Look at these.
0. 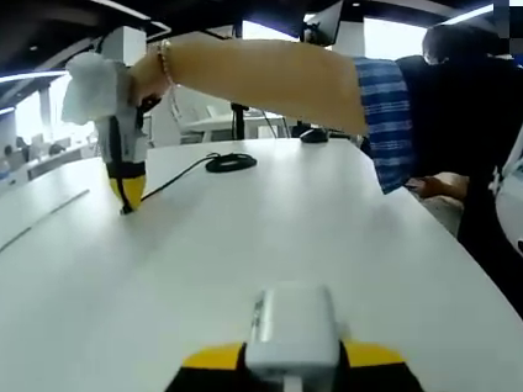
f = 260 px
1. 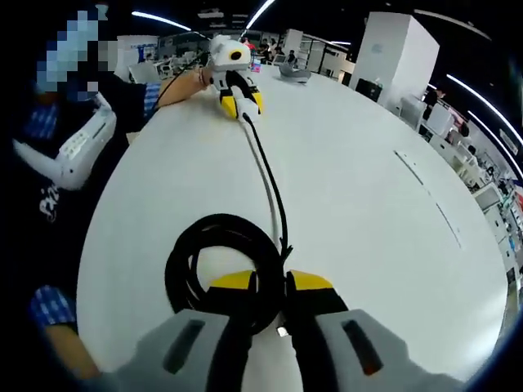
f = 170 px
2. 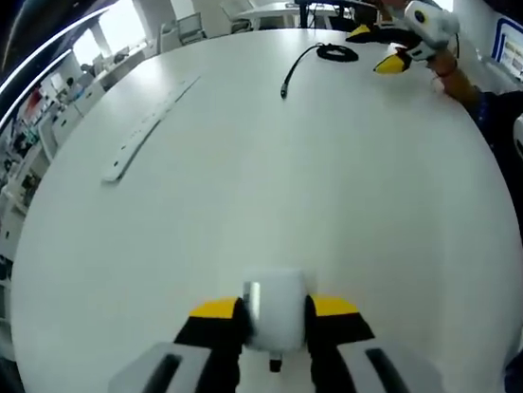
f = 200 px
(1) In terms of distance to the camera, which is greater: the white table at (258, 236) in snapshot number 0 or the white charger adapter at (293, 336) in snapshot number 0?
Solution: The more distant is the white table.
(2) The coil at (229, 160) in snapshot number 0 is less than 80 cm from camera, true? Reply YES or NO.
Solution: YES
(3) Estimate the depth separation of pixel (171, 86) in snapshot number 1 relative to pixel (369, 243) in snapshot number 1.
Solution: Pixel (171, 86) in snapshot number 1 sits 15.6 cm further back.
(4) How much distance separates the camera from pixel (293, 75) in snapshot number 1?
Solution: Maybe 66.1 cm.
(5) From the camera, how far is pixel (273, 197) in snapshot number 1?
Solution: Around 18.2 cm.
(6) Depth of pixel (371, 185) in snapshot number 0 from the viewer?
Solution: I'd say 34.9 cm.
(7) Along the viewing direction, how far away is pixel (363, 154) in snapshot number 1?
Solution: The depth is 29.0 cm.
